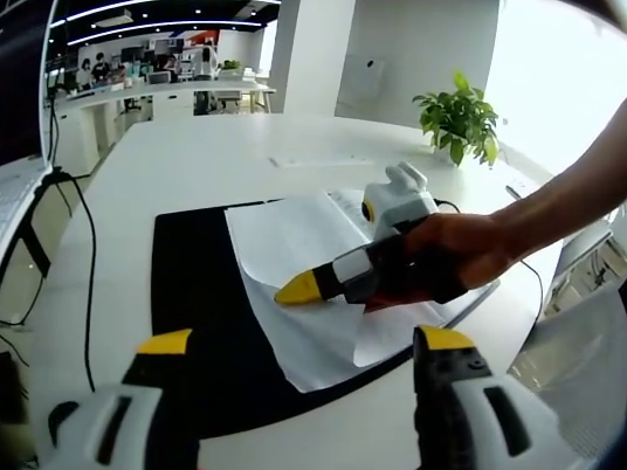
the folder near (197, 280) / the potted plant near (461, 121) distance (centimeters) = 94
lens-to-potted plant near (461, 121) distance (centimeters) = 71
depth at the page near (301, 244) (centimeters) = 33
